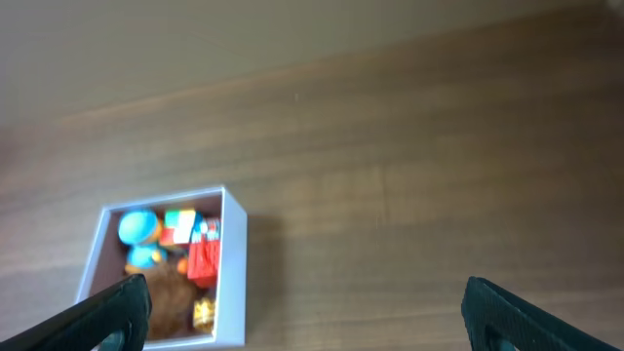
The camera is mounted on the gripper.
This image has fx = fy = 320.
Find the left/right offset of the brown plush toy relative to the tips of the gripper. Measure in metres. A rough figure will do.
0.18 m to the left

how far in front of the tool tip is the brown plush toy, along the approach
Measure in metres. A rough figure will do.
0.23 m

